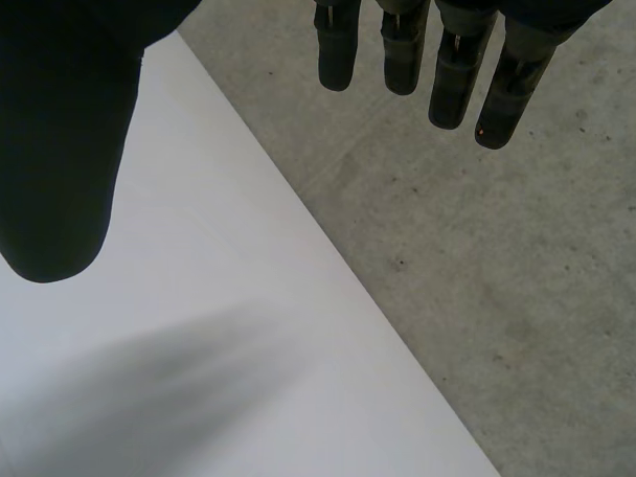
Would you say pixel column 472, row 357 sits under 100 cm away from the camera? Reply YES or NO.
YES

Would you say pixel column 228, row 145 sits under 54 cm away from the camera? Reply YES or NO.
NO

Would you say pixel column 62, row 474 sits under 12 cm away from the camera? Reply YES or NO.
NO

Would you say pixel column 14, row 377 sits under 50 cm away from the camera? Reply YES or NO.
YES

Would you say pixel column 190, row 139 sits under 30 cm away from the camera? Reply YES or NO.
NO

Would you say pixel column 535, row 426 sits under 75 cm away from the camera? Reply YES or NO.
YES

